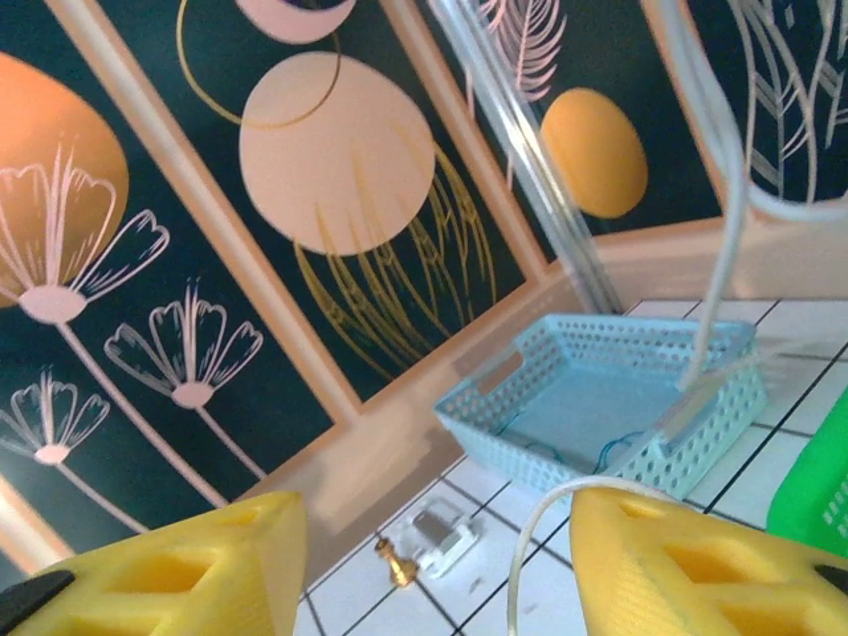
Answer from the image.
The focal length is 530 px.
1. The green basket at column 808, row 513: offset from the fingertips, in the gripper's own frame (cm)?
right by 19.2, down by 13.0, forward by 12.4
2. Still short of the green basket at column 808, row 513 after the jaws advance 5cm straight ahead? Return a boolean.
true
